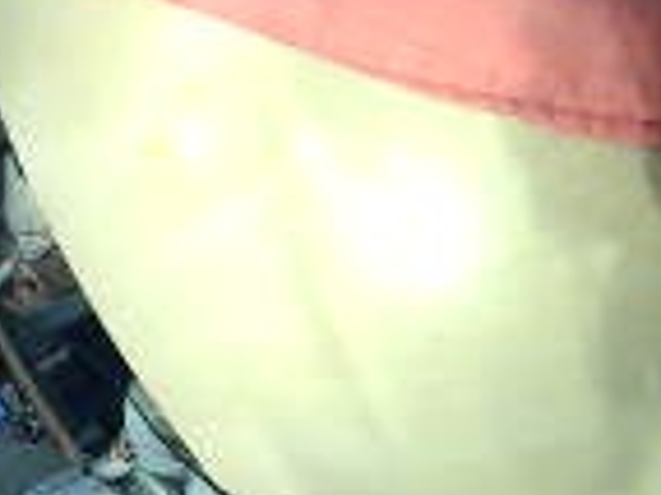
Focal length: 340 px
The estimated depth of the spot at pixel <224, 279> from the camera is 159 millimetres.
The distance of the spot at pixel <224, 279> from the spot at pixel <330, 48> is about 111 millimetres.
With the spot at pixel <330, 48> set to zero depth, the spot at pixel <409, 363> sits at 31 millimetres.
